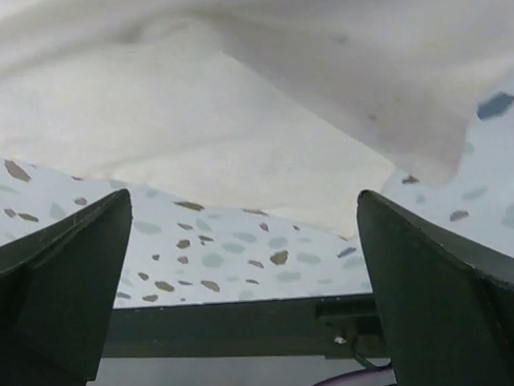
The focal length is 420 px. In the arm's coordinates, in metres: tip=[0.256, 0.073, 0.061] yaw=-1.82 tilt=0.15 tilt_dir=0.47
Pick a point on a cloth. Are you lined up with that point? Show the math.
Cloth: at (213, 47)
Spot straight below the gripper: (256, 102)
Gap right in the picture ≈ -0.019 m
Gap up in the picture ≈ 0.028 m
Picture right, in the arm's axes = (cos(yaw), sin(yaw)) = (cos(-1.82), sin(-1.82)) = (-0.247, -0.969)
Picture up, in the arm's axes = (-sin(yaw), cos(yaw)) = (0.969, -0.247)
Move = gap right * picture right + gap up * picture up = -0.019 * (-0.247, -0.969) + 0.028 * (0.969, -0.247) = (0.032, 0.011) m
Goal = tip + move = (0.256, 0.073) + (0.032, 0.011) = (0.288, 0.084) m
Distance to move = sqrt(0.032^2 + 0.011^2) = 0.034 m
Lined up (within 0.02 m)? 0.034 >= 0.02, so no
